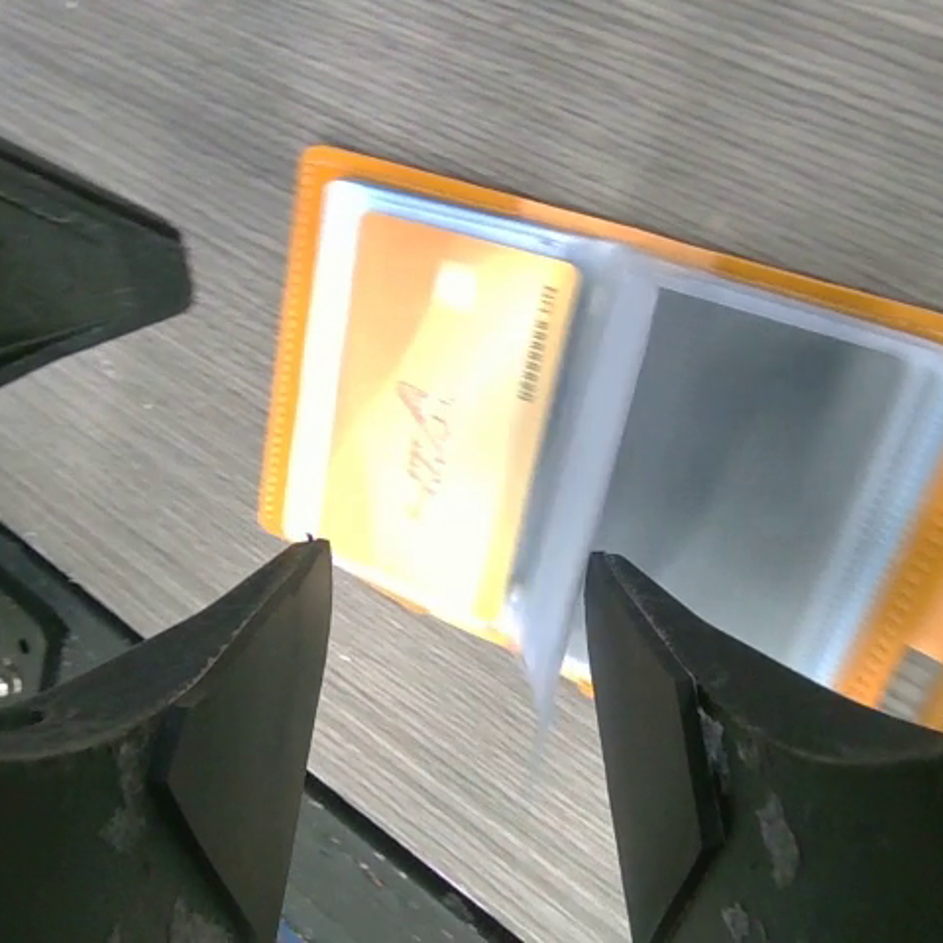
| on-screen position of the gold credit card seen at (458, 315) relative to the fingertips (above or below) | above |
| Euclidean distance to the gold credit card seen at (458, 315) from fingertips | 6.3 cm |
